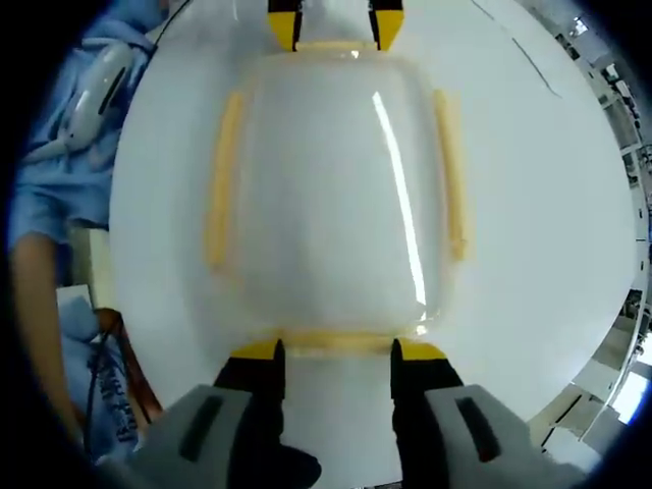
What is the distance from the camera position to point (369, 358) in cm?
12.2

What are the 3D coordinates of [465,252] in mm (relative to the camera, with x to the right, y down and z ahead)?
(81, 3, 122)

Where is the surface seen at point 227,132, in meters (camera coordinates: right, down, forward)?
(-0.078, -0.080, 0.119)

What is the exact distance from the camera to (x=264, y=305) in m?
0.121

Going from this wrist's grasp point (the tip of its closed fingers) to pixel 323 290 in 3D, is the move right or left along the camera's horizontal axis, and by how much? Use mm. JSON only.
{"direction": "left", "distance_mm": 20}

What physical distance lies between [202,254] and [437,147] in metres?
0.171

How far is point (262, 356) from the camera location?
8.1 centimetres

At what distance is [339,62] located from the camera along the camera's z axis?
120mm

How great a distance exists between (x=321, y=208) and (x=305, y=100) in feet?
0.259

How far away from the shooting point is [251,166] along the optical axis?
120 mm

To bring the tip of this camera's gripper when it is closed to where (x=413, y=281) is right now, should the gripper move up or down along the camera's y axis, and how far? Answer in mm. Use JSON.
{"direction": "up", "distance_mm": 35}

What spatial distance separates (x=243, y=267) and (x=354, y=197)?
0.078 m

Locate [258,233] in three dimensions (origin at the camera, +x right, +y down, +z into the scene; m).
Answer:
(-0.048, -0.008, 0.120)

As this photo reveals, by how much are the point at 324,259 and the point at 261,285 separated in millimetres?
41

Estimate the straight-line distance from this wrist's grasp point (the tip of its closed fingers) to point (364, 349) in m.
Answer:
0.011

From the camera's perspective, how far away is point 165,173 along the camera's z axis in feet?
0.392

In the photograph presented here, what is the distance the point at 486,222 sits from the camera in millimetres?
122

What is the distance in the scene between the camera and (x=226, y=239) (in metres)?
0.120

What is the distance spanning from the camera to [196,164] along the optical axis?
0.393 ft

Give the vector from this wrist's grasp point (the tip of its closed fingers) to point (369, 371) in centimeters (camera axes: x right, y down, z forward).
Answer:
(0.8, 2.5, -0.6)

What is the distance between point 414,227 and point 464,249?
0.038 meters

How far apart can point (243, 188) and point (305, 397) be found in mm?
146
